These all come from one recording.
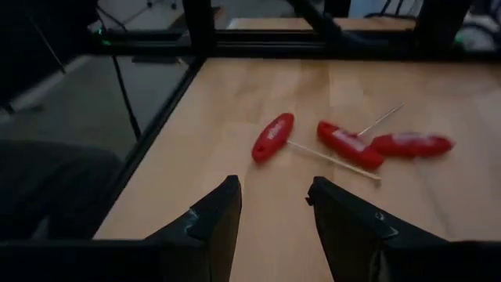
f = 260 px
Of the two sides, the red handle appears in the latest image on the right.
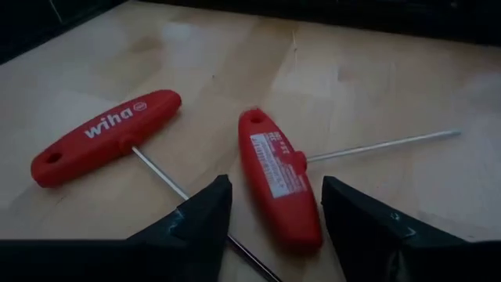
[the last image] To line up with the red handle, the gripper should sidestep left.
